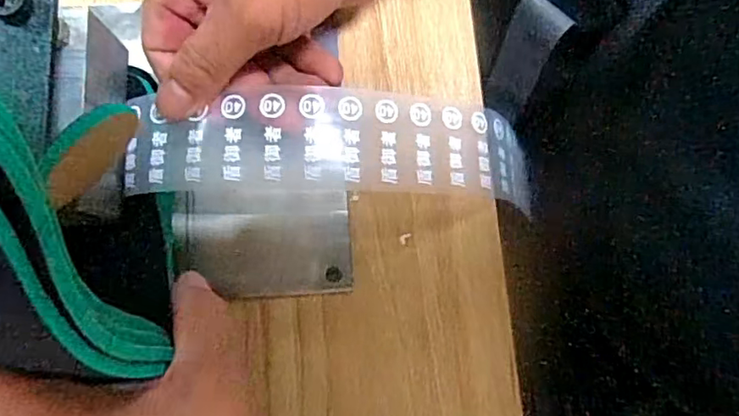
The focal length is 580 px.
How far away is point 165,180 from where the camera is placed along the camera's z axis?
0.763 ft

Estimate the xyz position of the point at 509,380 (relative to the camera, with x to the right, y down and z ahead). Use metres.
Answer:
(0.061, 0.075, 0.256)

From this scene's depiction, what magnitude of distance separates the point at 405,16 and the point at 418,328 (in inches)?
5.77

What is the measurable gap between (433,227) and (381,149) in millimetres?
45

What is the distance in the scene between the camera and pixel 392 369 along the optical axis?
256mm

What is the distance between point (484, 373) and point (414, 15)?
0.168 m

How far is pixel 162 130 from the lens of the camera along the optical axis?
237mm

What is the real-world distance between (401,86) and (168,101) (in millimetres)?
106

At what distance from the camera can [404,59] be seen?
0.274 m

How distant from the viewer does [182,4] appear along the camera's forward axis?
0.219 meters

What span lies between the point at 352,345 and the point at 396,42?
14.2 cm

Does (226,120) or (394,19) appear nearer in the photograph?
(226,120)

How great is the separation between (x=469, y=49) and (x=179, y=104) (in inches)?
5.39

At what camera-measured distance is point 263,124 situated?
9.16 inches

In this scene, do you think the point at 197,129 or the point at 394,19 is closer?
the point at 197,129

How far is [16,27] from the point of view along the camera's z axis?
192 millimetres

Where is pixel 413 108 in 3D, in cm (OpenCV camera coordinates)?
(1.9, -4.3, 25.0)

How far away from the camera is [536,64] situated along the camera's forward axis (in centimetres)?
44.8

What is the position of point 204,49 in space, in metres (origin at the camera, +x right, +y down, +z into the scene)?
(-0.062, -0.059, 0.214)

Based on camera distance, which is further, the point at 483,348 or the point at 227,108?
the point at 483,348

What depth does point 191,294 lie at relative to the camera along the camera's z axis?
212 mm
